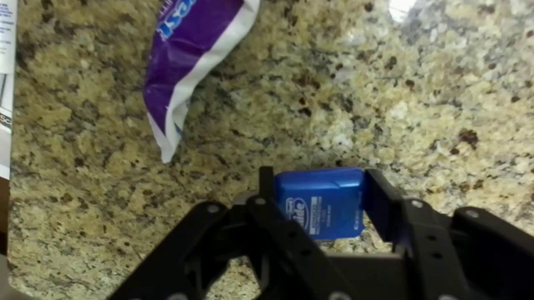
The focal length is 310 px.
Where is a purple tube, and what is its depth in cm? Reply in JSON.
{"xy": [190, 58], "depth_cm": 14.7}
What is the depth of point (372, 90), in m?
0.172
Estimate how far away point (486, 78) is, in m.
0.164
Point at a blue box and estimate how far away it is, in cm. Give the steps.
Pixel: (323, 216)
Opposite edges: (318, 170), (324, 240)
Span in the image = sqrt((324 - 318)^2 + (240 - 170)^2) = 70 px
Real span: about 3.8 cm
Distance from the camera = focal length * real span / span in the image = 310 * 3.8 / 70 = 16.8 cm
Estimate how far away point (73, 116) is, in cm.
20.0
